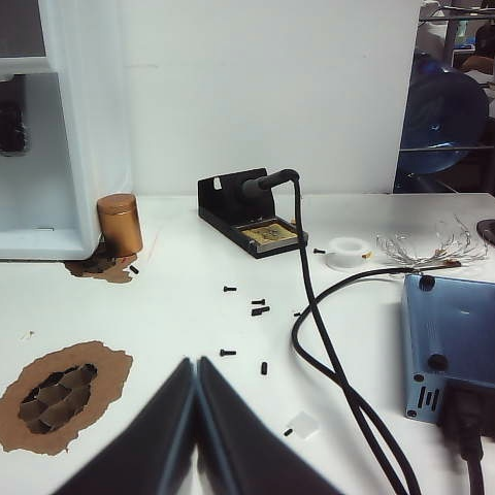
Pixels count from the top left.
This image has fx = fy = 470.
Question: To grasp the small copper cup, what opening width is needed?
a. 0.04 meters
b. 0.21 meters
c. 0.46 meters
d. 0.10 meters
Answer: a. 0.04 meters

Question: I want to know how far the black soldering stand is from the camera.
a. 0.62 meters
b. 0.38 meters
c. 1.01 meters
d. 1.65 meters
Answer: a. 0.62 meters

Question: Which is closer to where the photo was taken from, the small copper cup or the blue box?
a. the blue box
b. the small copper cup
Answer: a. the blue box

Question: Along whichever side is longest, how long is the small copper cup?
a. 0.05 meters
b. 0.08 meters
c. 0.13 meters
Answer: b. 0.08 meters

